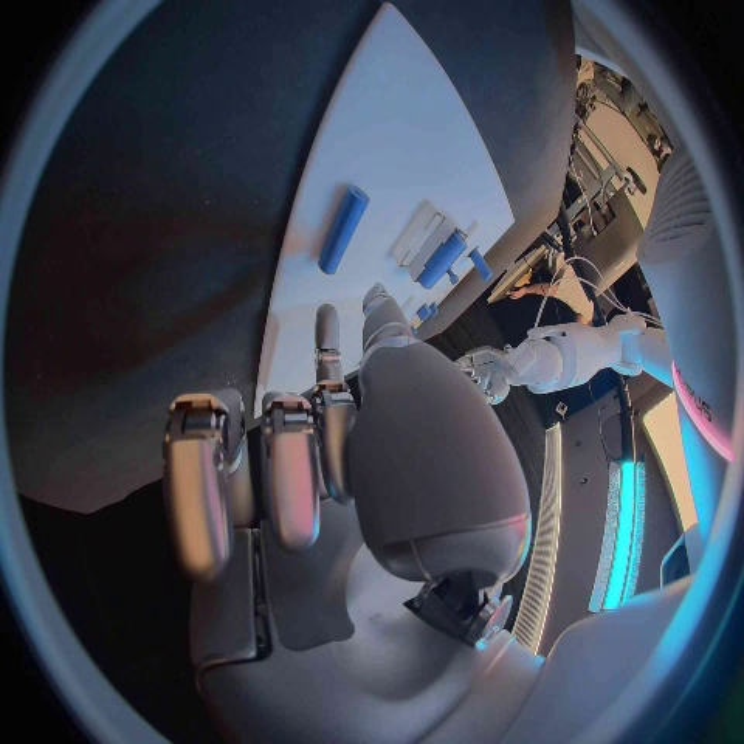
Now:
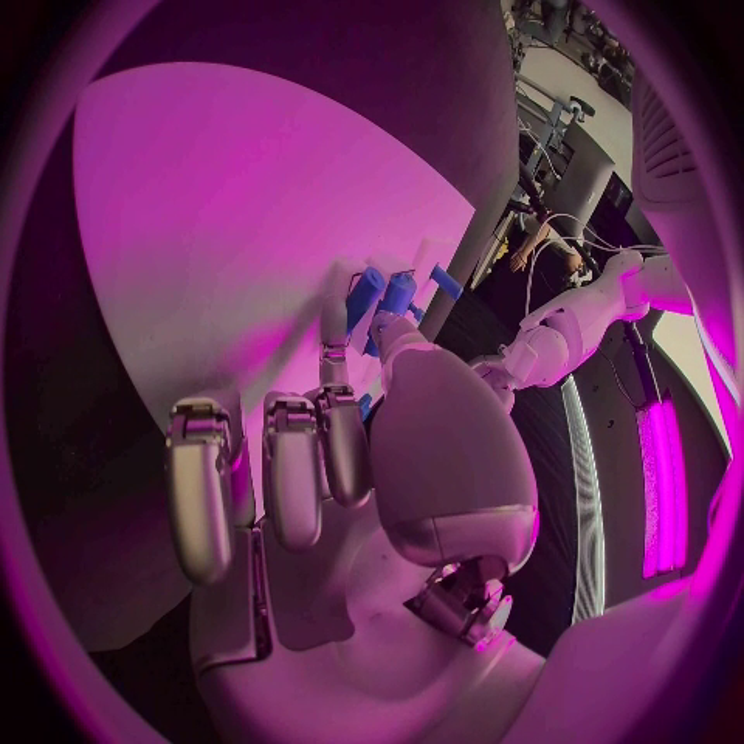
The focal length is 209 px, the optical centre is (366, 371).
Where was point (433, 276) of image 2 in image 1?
[471, 256]
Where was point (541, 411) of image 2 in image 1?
[524, 444]
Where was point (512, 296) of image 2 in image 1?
[523, 322]
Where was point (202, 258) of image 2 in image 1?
[382, 141]
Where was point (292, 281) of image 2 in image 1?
[405, 192]
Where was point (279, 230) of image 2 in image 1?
[416, 157]
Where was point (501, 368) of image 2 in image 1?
[503, 361]
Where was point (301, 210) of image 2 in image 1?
[429, 154]
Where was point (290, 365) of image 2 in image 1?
[373, 253]
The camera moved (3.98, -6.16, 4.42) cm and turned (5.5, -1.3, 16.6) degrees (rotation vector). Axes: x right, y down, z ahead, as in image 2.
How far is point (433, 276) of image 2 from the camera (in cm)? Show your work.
Same point in image 1: (471, 256)
Lens distortion: too large to triangulate
Depth by eye ≈ 24.4 cm
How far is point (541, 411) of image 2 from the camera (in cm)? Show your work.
Same point in image 1: (524, 444)
Lens distortion: too large to triangulate
Depth by eye ≈ 184.7 cm
